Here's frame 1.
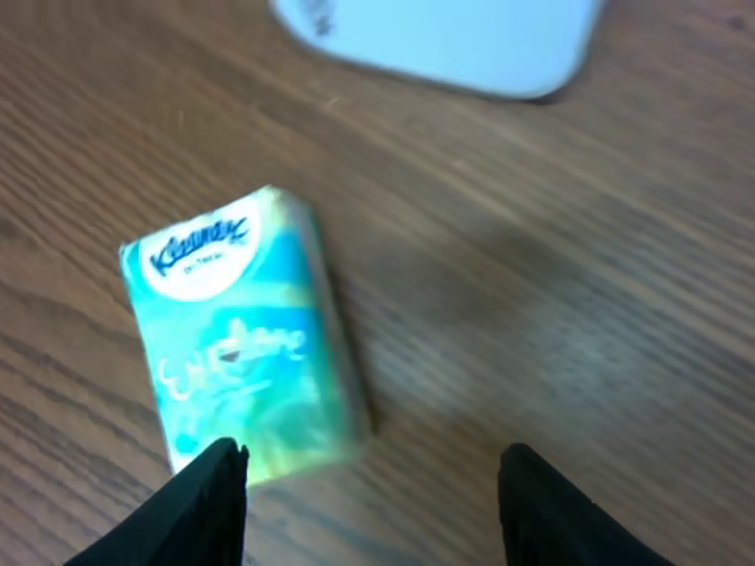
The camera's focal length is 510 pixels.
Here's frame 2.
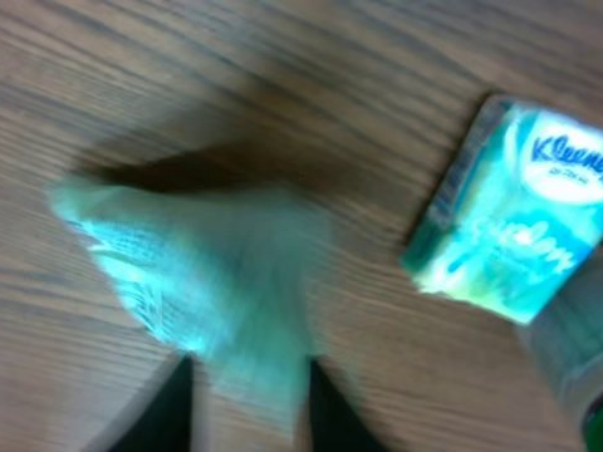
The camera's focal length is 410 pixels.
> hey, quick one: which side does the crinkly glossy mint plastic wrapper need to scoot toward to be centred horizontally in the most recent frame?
left
